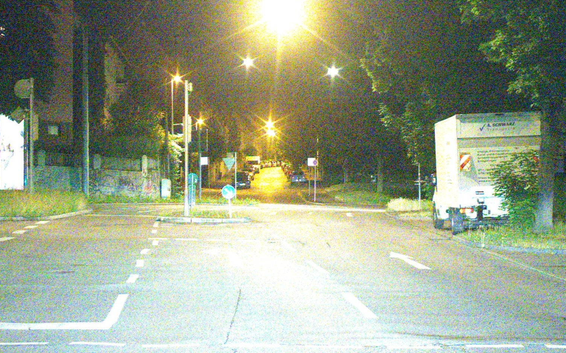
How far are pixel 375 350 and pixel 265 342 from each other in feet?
3.35

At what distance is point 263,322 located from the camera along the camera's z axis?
44.0 ft

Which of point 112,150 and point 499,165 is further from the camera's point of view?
point 112,150

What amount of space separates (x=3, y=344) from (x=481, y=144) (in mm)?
21411

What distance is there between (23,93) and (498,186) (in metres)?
24.1

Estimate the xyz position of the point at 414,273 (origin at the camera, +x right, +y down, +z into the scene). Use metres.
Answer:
(2.08, 1.53, 20.42)

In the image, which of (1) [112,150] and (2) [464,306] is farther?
(1) [112,150]

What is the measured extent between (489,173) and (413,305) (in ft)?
54.4

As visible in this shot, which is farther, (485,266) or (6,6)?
(6,6)

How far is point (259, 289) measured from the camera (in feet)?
56.0

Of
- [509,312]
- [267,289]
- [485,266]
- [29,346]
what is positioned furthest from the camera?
[485,266]

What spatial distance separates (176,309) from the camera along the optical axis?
14.5m

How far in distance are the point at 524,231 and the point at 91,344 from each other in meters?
19.7

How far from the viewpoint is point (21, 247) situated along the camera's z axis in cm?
2527

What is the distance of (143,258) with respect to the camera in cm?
2240

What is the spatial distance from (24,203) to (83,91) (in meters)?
35.8

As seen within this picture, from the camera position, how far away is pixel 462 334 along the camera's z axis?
12.4 metres

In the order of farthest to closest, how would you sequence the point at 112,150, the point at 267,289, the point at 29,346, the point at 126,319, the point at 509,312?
1. the point at 112,150
2. the point at 267,289
3. the point at 509,312
4. the point at 126,319
5. the point at 29,346

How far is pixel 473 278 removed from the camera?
64.3ft

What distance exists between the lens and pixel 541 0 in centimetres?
2660

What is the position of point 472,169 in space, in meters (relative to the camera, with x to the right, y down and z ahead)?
(4.63, -0.17, 31.40)

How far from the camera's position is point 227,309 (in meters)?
14.5

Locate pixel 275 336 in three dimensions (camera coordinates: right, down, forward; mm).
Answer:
(-76, 1514, 12244)
